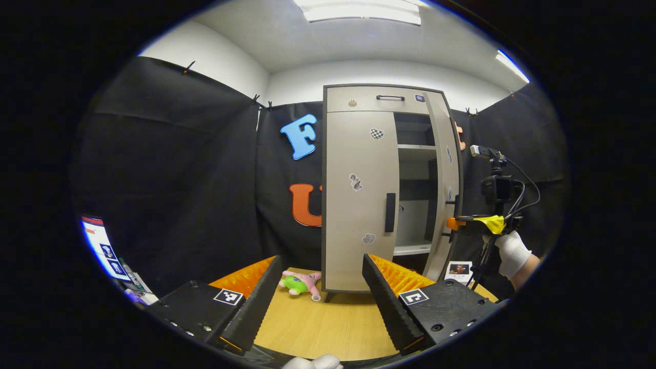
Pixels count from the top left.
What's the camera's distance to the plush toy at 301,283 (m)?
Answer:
Roughly 0.685 meters from the viewpoint.
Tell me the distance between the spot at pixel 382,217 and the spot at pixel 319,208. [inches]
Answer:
I get 21.2 inches.
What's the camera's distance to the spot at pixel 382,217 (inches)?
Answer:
20.0 inches or so.
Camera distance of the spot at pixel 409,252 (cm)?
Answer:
That's 51.8 centimeters.
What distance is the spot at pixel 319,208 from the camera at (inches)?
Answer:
Roughly 39.2 inches from the viewpoint.
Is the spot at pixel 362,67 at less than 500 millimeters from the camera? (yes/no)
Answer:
no
